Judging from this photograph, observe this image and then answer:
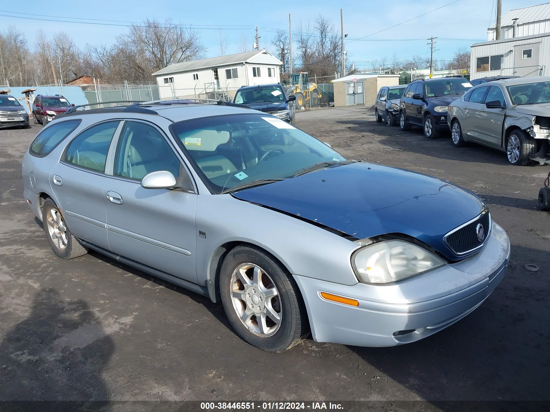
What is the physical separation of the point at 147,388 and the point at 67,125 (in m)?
3.44

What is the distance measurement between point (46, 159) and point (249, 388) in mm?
3720

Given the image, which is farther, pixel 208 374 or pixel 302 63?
pixel 302 63

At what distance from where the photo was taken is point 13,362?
125 inches

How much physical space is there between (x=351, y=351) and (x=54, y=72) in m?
72.2

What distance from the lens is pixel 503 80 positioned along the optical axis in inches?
396

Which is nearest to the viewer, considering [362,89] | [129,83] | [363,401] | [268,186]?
[363,401]

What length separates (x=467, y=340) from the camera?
3.13 metres

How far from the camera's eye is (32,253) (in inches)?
217

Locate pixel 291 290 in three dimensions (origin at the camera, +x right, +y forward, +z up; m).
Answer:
(0.11, 2.83, -0.53)

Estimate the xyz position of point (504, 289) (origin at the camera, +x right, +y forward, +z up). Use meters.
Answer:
(1.93, 3.79, -0.71)

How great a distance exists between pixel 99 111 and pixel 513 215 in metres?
5.16

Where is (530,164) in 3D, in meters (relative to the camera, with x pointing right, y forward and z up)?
(5.00, 8.81, 0.80)

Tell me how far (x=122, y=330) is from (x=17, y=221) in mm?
4546

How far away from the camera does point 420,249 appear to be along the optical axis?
2.72 metres

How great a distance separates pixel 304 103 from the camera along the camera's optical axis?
1660 inches

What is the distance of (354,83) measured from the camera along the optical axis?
1601 inches

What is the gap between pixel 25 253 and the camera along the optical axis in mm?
5500

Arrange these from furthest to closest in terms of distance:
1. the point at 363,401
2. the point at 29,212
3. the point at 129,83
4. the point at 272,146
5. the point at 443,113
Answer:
the point at 129,83, the point at 443,113, the point at 29,212, the point at 272,146, the point at 363,401

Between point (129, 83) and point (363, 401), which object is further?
point (129, 83)

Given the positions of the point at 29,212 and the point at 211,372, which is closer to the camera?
the point at 211,372

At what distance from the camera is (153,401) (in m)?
2.71

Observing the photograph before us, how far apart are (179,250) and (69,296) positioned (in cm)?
146
